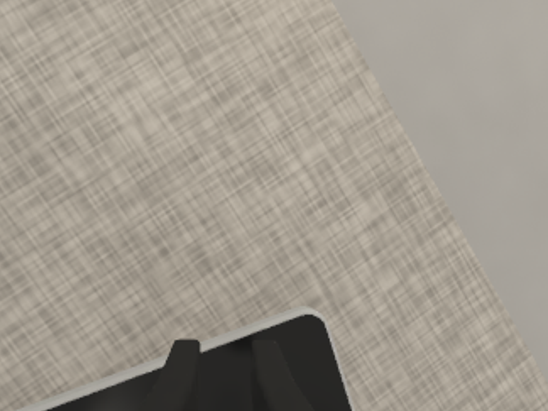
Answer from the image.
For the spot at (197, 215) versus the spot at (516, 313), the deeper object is the spot at (516, 313).
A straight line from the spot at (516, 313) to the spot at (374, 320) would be 8 centimeters long.
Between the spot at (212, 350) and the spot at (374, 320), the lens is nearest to the spot at (212, 350).
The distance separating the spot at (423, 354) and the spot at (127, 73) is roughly 18 centimeters.
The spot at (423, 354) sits 19 centimeters from the camera.
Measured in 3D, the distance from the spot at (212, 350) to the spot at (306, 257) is 6 centimeters.
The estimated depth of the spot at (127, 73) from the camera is 16 centimeters.
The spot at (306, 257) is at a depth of 17 centimeters.
